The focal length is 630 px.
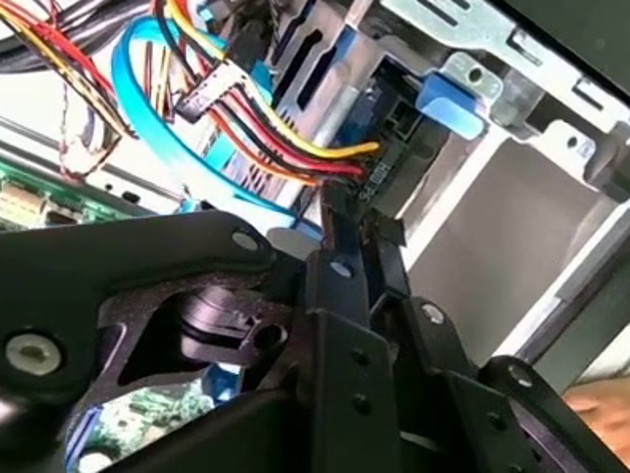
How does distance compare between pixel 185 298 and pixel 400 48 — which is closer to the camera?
pixel 185 298

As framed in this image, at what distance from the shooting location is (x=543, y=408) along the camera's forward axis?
111 millimetres

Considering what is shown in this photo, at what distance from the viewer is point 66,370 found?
6.8cm

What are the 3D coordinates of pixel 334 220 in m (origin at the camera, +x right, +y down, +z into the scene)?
(0.004, -0.003, 0.142)

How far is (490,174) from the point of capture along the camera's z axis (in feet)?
0.86

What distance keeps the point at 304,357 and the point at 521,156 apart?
18.3 cm

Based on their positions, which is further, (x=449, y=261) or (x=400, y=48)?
(x=449, y=261)

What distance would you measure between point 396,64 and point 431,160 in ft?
0.09

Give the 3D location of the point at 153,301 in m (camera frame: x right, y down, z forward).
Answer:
(-0.024, 0.010, 0.095)

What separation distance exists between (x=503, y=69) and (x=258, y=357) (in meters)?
0.10

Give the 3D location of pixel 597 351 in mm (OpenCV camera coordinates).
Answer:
(86, 35, 189)

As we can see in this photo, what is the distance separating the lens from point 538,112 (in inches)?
6.73

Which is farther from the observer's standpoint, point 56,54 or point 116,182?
point 116,182

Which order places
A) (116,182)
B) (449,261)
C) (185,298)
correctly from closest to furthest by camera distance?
(185,298) → (449,261) → (116,182)

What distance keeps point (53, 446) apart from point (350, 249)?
0.258 ft

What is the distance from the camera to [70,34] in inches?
8.82

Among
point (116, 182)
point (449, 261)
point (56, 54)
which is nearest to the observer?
point (56, 54)

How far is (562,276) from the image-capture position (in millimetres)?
182

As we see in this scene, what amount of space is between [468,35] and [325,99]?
0.05 metres

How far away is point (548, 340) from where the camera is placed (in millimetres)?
186

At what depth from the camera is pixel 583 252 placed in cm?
18.0

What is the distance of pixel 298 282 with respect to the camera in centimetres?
12.0

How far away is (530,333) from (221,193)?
102 millimetres
